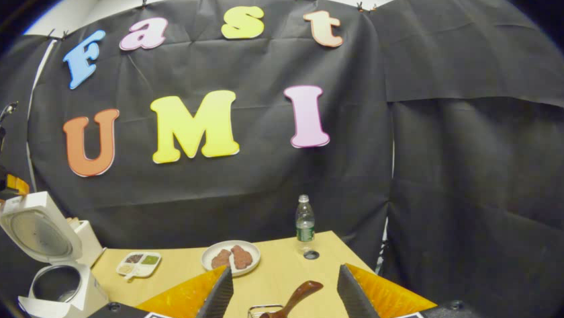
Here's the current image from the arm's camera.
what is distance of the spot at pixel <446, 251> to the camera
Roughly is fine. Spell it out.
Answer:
Sixty-five centimetres.
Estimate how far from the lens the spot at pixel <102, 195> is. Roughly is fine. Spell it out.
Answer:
Sixty-seven centimetres.
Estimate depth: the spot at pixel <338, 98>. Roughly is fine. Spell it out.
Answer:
Ninety-seven centimetres.
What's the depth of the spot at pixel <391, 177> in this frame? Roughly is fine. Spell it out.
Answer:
One hundred three centimetres.
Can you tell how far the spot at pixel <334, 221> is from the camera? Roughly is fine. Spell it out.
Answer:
Ninety-seven centimetres.
